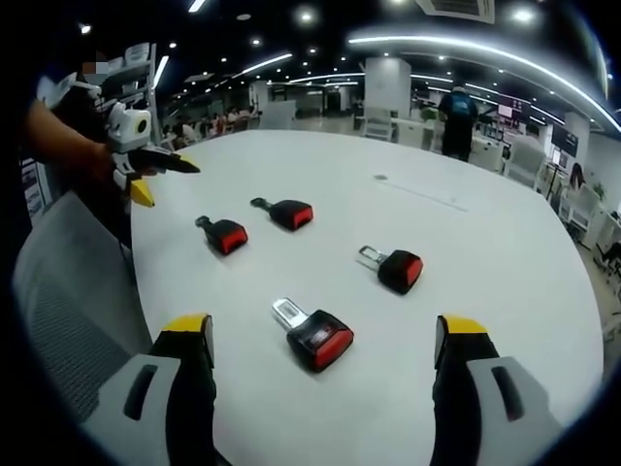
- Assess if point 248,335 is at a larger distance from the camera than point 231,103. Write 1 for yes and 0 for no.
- 0
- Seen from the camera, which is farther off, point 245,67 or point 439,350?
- Point 245,67 is further.
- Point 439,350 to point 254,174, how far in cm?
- About 65.2 centimeters apart.
